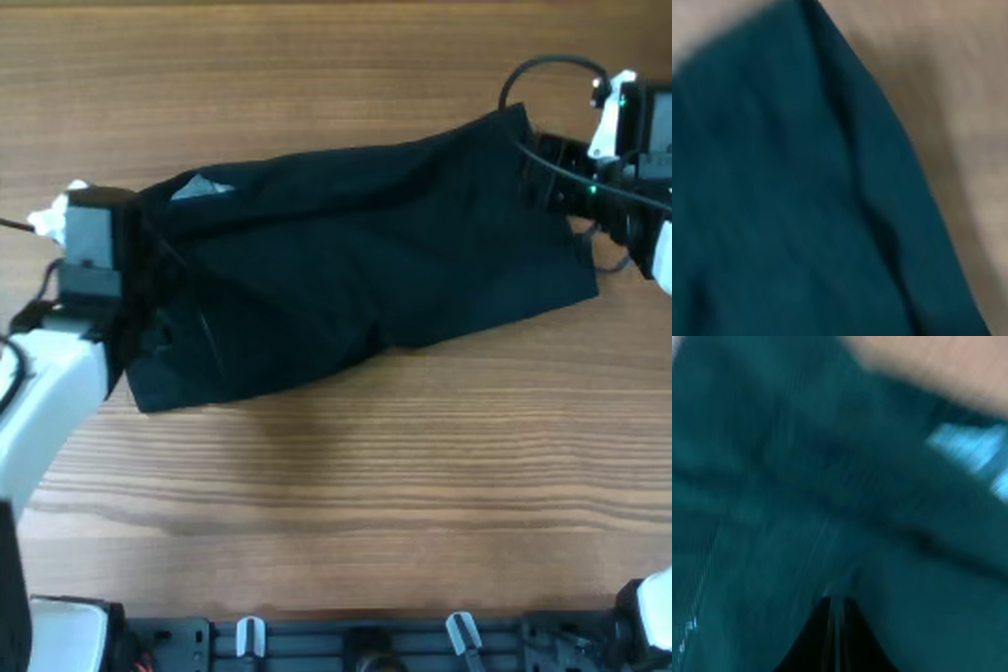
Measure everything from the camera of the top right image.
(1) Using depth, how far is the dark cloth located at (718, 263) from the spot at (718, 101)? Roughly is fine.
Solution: 7 cm.
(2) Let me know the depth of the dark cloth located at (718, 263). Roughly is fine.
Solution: 22 cm.
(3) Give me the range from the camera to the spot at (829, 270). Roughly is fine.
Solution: 20 cm.
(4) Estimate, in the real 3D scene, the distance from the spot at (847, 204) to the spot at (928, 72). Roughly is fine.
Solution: 6 cm.
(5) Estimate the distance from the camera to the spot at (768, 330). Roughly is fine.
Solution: 20 cm.
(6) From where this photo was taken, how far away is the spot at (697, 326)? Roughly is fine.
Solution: 21 cm.
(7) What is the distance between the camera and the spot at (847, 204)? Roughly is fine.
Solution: 21 cm.
